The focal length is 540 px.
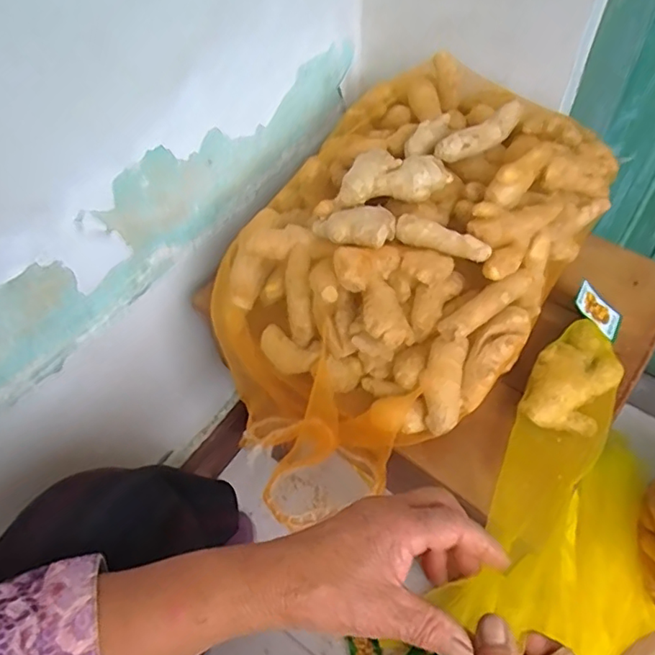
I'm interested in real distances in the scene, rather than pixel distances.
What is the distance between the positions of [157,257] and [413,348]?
11.68 inches

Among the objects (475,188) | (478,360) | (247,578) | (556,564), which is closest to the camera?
(247,578)

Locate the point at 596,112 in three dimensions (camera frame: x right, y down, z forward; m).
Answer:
(0.358, -0.286, 0.717)

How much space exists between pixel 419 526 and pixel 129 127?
15.71 inches

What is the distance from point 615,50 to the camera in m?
0.665

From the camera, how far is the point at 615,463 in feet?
2.631

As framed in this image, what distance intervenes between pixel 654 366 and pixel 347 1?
821mm

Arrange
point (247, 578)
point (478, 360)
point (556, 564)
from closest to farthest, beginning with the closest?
point (247, 578) → point (478, 360) → point (556, 564)

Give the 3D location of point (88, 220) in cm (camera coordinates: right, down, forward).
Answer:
(-21.8, -9.7, 49.0)

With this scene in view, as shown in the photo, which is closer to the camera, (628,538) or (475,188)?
(475,188)

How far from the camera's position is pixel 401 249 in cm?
48.0

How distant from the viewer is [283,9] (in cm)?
58.8

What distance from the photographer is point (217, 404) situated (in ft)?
2.702

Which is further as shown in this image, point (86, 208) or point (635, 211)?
point (635, 211)

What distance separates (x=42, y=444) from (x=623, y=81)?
0.811 metres

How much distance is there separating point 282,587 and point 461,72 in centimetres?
55.3

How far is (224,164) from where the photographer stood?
1.980ft

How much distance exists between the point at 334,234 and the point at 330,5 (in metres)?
0.347

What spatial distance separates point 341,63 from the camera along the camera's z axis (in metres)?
0.713

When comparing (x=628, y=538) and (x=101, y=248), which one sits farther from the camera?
(x=628, y=538)

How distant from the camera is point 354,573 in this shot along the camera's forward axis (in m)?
0.285

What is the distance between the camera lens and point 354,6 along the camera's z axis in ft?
2.226

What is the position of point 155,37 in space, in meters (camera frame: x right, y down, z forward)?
(-0.137, -0.231, 0.429)
